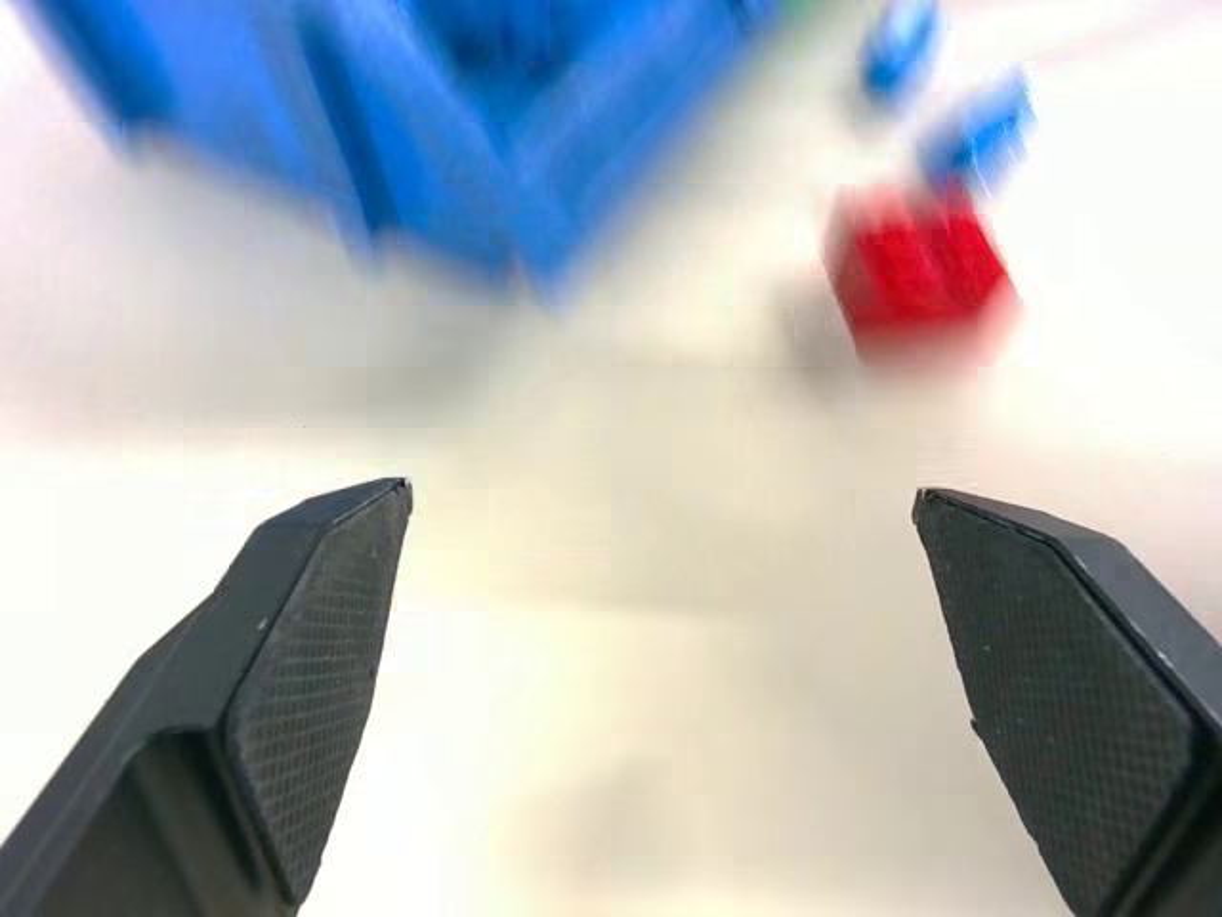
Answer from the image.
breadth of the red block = 3.7 centimetres
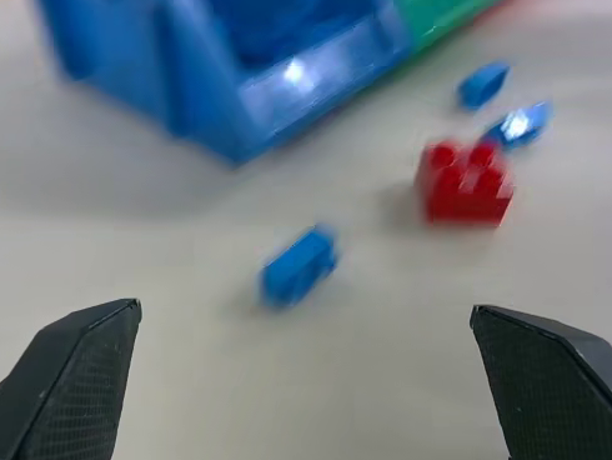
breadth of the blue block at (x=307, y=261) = 1.8 centimetres
